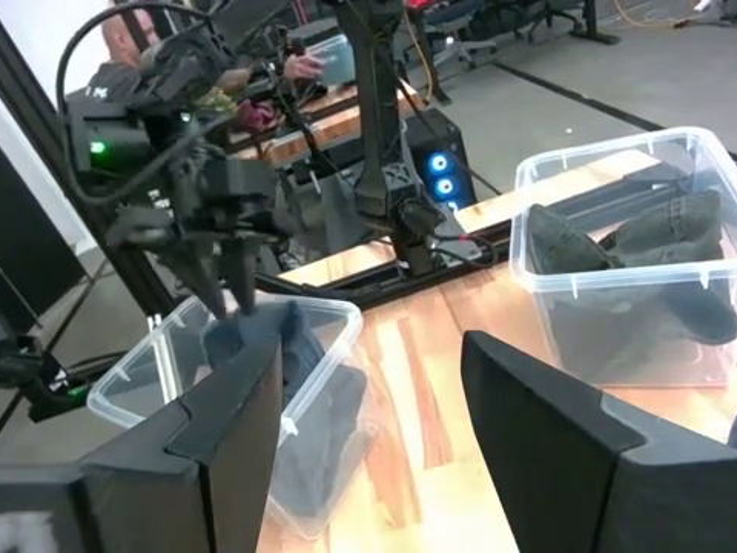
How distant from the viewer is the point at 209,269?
43.6 cm

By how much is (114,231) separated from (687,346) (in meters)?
0.49

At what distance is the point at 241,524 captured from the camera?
73mm

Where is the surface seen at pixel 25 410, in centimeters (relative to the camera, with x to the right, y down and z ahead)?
(-183.0, 71.8, 252.7)

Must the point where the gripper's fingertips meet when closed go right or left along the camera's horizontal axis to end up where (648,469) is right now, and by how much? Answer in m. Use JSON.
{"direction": "right", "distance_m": 0.029}

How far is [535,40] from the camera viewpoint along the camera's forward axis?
4.91 meters

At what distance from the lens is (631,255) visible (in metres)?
0.49

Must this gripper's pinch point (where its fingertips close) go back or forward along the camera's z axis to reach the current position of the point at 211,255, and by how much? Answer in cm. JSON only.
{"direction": "forward", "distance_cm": 32.7}

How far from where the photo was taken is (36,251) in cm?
323.4

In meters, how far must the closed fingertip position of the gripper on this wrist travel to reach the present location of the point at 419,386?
0.47

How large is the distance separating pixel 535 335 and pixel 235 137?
4.827 feet

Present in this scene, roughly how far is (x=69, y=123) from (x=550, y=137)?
3006mm

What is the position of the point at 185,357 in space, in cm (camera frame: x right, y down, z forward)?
(-23.5, 10.3, 62.3)

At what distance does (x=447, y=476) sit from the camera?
464 mm

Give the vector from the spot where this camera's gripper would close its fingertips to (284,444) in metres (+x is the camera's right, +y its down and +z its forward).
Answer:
(-0.072, 0.119, 0.294)

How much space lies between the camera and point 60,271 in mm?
3397

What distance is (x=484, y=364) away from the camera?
0.315ft

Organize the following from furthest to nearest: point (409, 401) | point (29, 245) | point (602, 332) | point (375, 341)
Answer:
1. point (29, 245)
2. point (375, 341)
3. point (409, 401)
4. point (602, 332)

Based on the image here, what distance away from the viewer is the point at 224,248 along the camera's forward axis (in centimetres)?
48.0

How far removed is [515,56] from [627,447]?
17.151 feet

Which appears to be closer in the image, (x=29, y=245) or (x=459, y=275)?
(x=459, y=275)

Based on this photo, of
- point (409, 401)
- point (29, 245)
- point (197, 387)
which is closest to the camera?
point (197, 387)

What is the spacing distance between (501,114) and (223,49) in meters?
3.45

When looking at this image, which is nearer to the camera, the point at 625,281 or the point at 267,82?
the point at 625,281

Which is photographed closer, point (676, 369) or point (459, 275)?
point (676, 369)

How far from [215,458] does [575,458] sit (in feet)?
0.16

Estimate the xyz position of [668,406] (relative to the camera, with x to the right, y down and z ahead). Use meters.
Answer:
(0.264, 0.115, 0.458)
